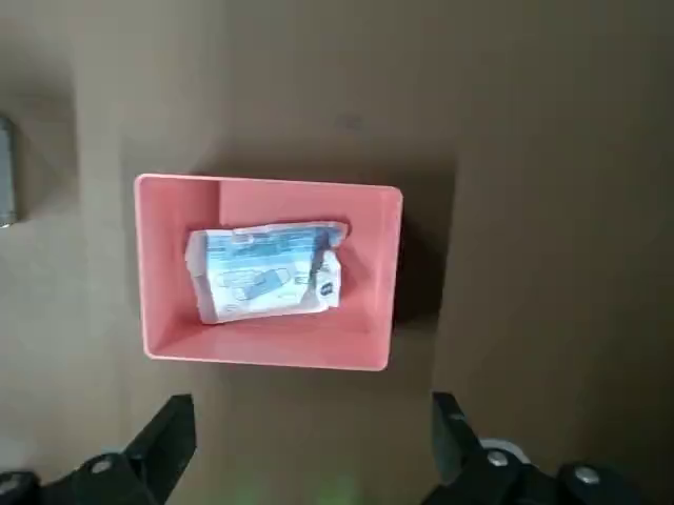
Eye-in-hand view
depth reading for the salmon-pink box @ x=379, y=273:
528 mm.
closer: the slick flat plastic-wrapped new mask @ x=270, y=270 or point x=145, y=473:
Point x=145, y=473.
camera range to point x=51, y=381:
573 mm.
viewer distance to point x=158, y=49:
469 mm.
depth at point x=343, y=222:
514 mm.
